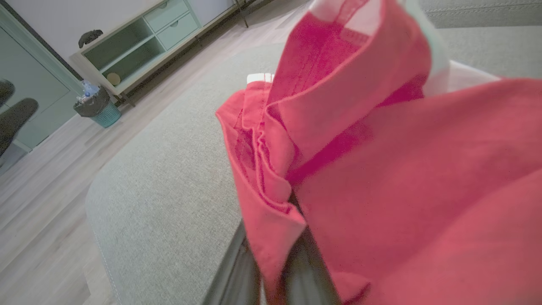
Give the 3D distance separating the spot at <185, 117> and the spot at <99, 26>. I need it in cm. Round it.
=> 211 centimeters
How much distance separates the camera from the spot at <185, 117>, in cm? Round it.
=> 34 centimeters
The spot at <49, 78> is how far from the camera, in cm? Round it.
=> 188 centimeters
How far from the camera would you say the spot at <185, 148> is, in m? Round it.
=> 0.28 meters
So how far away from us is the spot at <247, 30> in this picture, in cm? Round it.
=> 192 centimeters
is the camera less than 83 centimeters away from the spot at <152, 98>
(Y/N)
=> N
